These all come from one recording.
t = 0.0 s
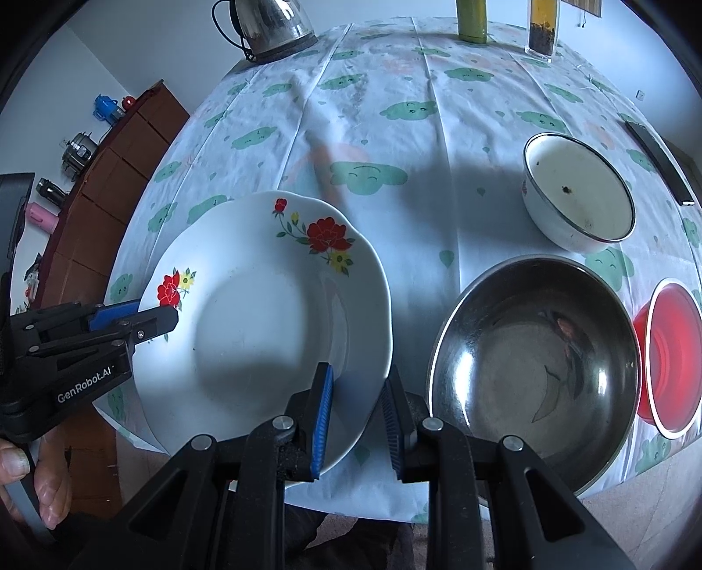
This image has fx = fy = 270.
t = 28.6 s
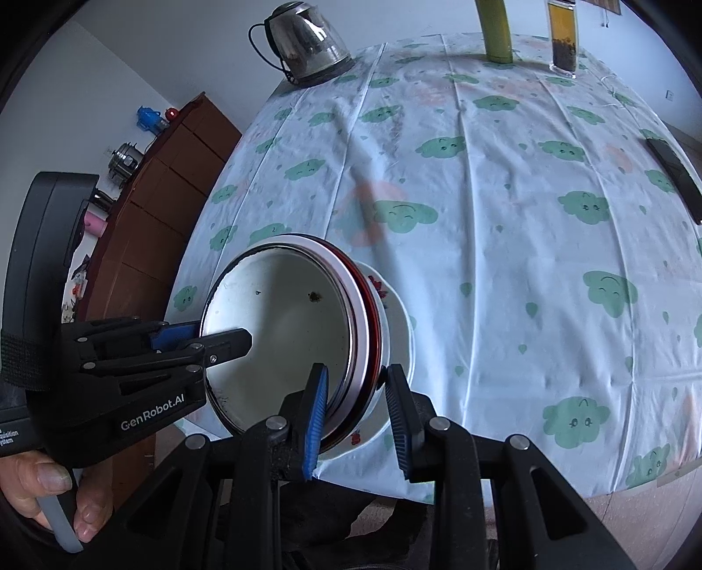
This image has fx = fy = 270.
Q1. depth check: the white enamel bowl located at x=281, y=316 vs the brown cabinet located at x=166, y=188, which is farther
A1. The brown cabinet.

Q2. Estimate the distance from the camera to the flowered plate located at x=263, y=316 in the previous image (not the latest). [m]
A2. 0.155 meters.

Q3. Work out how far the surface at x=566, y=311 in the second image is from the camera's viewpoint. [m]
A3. 0.179 meters.

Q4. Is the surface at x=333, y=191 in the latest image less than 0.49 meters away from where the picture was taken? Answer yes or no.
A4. Yes.

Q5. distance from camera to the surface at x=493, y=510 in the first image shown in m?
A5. 0.051 meters.

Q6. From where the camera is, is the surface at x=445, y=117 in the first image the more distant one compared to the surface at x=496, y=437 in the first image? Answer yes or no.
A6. Yes.

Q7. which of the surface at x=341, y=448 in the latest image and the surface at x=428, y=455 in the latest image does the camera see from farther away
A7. The surface at x=341, y=448 in the latest image.

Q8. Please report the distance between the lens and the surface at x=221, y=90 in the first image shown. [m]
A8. 0.412 meters.

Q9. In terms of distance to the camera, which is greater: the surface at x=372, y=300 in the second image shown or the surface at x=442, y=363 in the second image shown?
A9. The surface at x=442, y=363 in the second image shown.

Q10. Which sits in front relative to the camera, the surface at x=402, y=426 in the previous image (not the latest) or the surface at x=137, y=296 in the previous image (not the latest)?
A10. The surface at x=402, y=426 in the previous image (not the latest).

